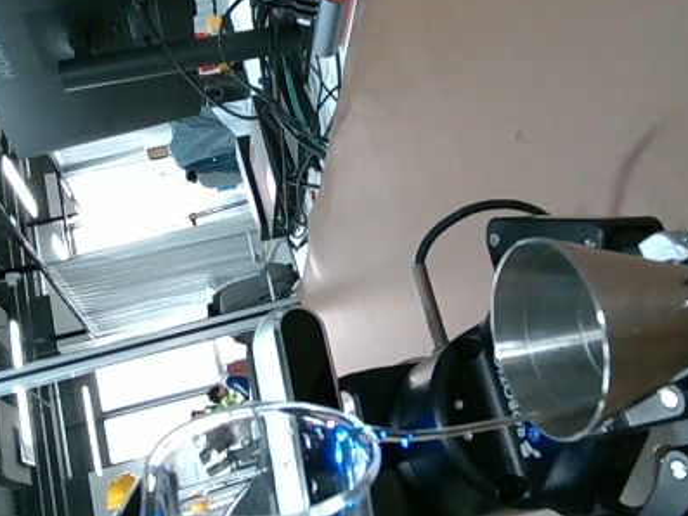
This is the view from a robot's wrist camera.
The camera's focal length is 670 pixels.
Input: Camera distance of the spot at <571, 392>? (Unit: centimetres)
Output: Around 15.8cm.
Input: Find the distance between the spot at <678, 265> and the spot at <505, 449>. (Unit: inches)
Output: They're about 4.3in apart.
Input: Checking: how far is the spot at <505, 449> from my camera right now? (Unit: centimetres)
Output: Close to 24.2cm.
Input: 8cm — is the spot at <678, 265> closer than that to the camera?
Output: No.
